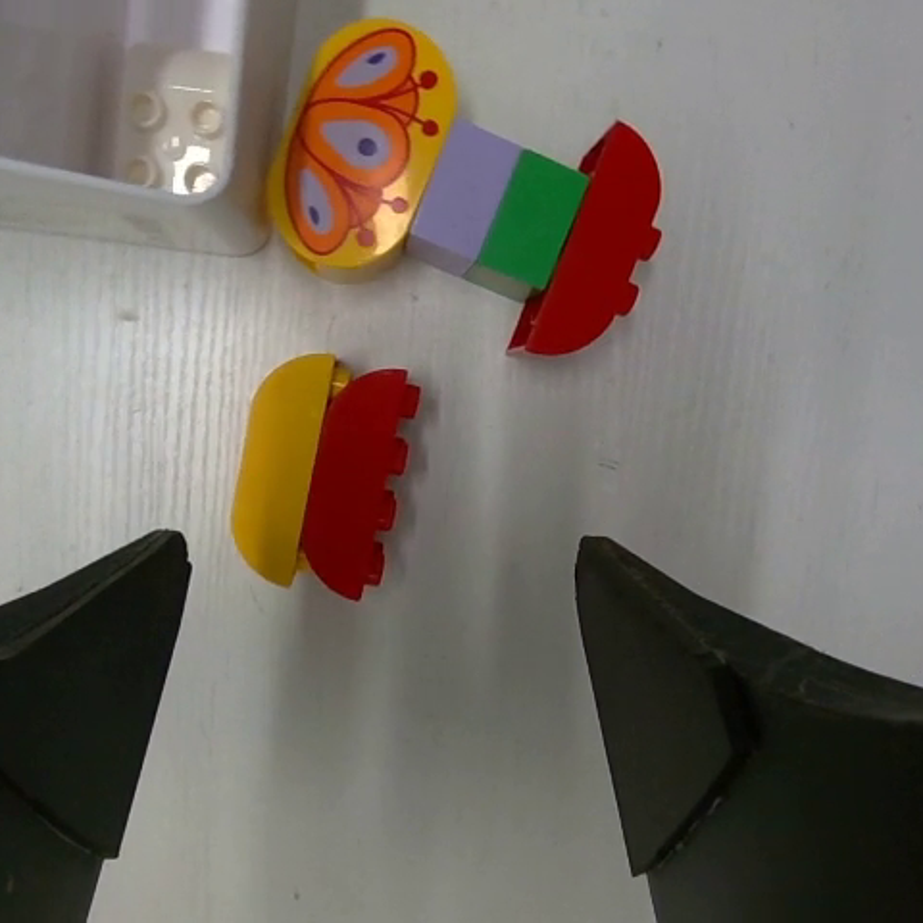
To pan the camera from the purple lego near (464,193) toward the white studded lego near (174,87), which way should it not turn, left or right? Right.
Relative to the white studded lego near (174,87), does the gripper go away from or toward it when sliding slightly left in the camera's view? Toward.
